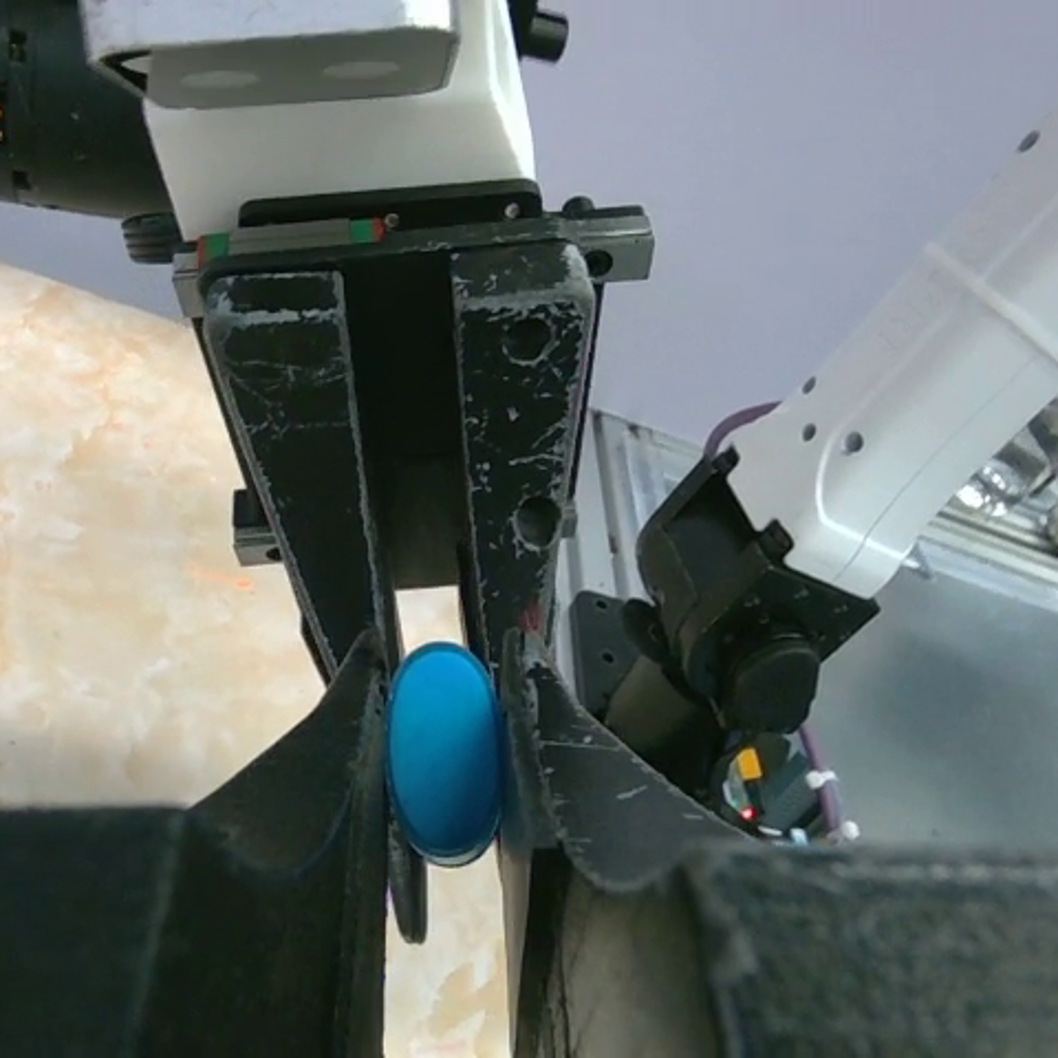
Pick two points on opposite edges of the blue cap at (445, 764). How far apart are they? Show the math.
Physical size ≈ 2.7 cm
Endpoints: (445, 642), (445, 867)
Size in pixels = 867 − 642 = 225 px
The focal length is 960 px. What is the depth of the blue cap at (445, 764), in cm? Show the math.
Distance = focal length × physical size ÷ size in pixels = 960 × 2.7 ÷ 225 = 11.5 cm
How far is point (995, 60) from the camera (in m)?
0.556
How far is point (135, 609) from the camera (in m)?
0.418
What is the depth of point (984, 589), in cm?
72.5
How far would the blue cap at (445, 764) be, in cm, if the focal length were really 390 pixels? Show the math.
Distance = focal length × physical size ÷ size in pixels = 390 × 2.7 ÷ 225 = 4.7 cm
